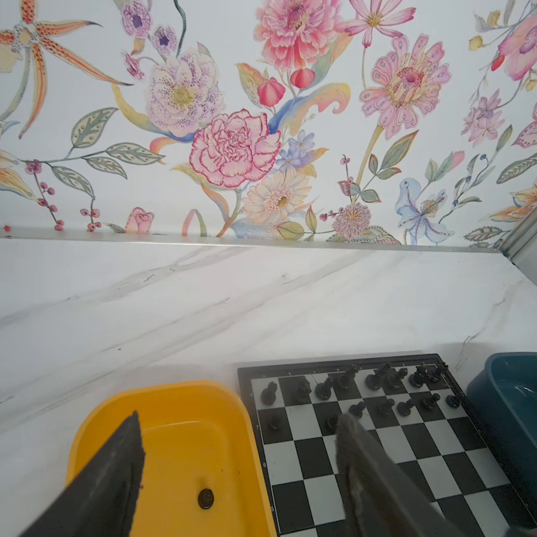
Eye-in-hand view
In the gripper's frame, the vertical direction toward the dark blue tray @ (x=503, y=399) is down.
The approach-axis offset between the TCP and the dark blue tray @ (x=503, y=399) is 20 cm.
